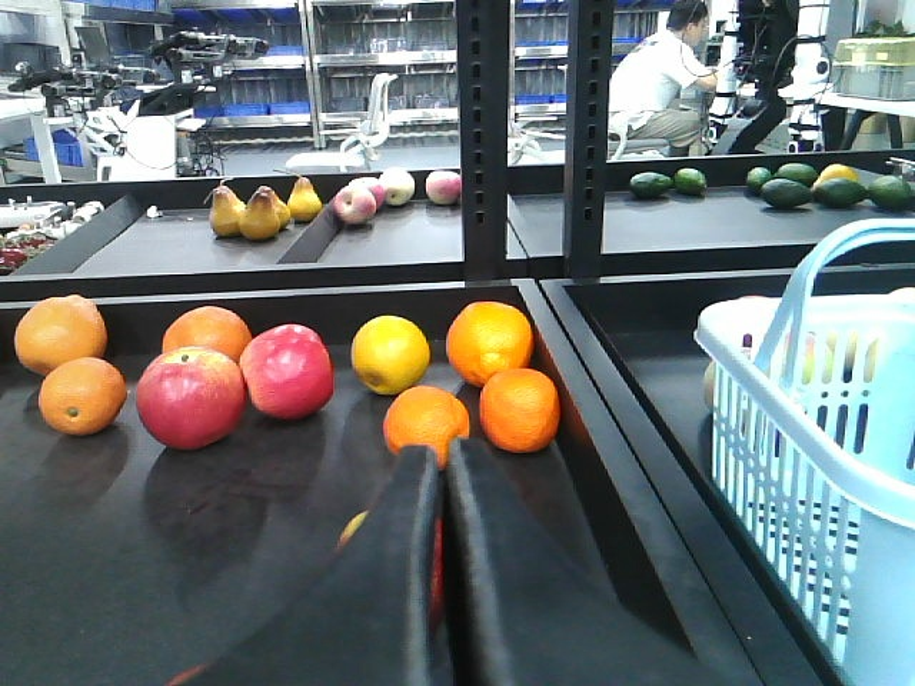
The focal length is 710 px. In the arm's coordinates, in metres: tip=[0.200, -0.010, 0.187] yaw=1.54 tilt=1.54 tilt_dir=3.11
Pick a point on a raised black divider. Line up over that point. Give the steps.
Raised black divider: pixel (601, 430)
Going straight down, the gripper lands: below the image
Error right in the image ≈ 0.131 m
Error up in the image ≈ 0.363 m
Image right, in the arm's axes = (cos(yaw), sin(yaw)) = (cos(1.54), sin(1.54)) = (0.031, 1.000)
Image up, in the arm's axes = (-sin(yaw), cos(yaw)) = (-1.000, 0.031)
Move = error right * image right + error up * image up = 0.131 * (0.031, 1.000) + 0.363 * (-1.000, 0.031) = (-0.359, 0.142) m
Goal = tip + move = (0.200, -0.010) + (-0.359, 0.142) = (-0.159, 0.132) m
Distance to move = sqrt((-0.359)^2 + 0.142^2) = 0.386 m
Lined up before the move (within 0.02 m)? 0.386 >= 0.02, so no
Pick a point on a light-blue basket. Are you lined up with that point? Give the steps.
Light-blue basket: pixel (801, 430)
Going straight down, the gripper lands: below the image
Error right in the image ≈ 0.197 m
Error up in the image ≈ 0.223 m
Image right, in the arm's axes = (cos(yaw), sin(yaw)) = (cos(1.54), sin(1.54)) = (0.031, 1.000)
Image up, in the arm's axes = (-sin(yaw), cos(yaw)) = (-1.000, 0.031)
Move = error right * image right + error up * image up = 0.197 * (0.031, 1.000) + 0.223 * (-1.000, 0.031) = (-0.217, 0.204) m
Goal = tip + move = (0.200, -0.010) + (-0.217, 0.204) = (-0.017, 0.194) m
Distance to move = sqrt((-0.217)^2 + 0.204^2) = 0.298 m
Lined up (within 0.02 m)? 0.298 >= 0.02, so no
